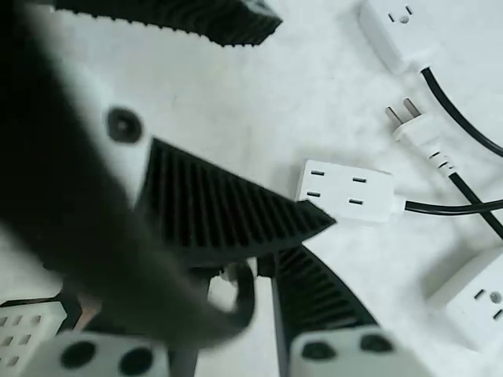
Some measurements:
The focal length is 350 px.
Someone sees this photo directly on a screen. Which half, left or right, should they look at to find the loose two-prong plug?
Right.
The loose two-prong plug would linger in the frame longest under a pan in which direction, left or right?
Right.
